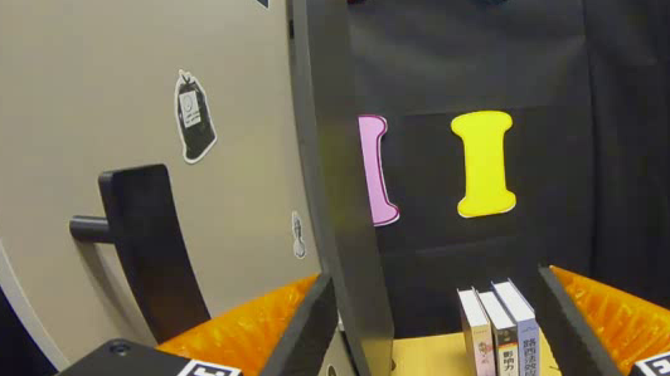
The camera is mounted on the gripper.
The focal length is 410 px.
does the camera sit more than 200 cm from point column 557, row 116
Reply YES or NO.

NO

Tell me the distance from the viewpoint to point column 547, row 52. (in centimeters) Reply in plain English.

About 88.9 cm.

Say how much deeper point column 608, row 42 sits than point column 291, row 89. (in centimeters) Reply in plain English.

That's about 37.3 cm.

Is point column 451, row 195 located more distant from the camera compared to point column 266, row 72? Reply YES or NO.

YES

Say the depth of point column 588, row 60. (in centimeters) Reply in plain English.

Roughly 88.3 cm.

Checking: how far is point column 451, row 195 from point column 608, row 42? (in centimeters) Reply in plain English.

Approximately 61.7 cm.

